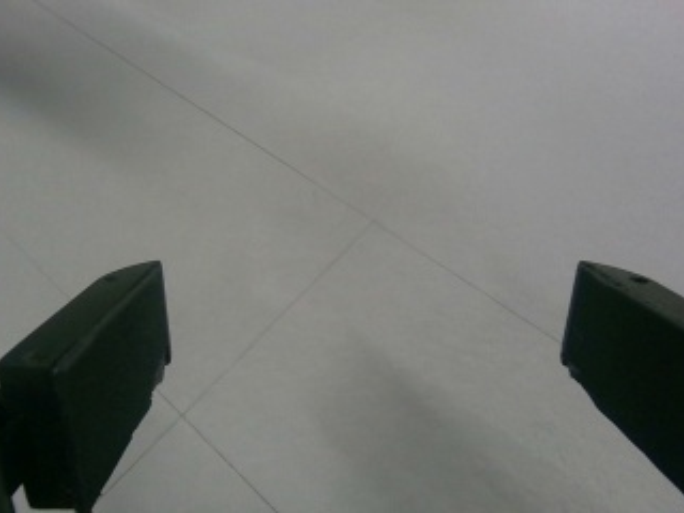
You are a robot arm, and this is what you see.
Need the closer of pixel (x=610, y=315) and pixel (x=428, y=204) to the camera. Closer: pixel (x=610, y=315)
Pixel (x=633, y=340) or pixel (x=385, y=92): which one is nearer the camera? Pixel (x=633, y=340).
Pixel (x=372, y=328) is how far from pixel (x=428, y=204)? That's roughly 5.6 centimetres.
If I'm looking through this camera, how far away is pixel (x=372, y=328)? I'd estimate 15.2 centimetres.
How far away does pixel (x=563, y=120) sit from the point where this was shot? Depth: 20.7 centimetres.
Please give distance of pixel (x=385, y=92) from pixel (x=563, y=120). It's about 7.8 centimetres.
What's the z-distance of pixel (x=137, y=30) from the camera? I'd estimate 23.2 centimetres.
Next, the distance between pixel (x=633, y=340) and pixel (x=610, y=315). Straight line: 0.6 centimetres.
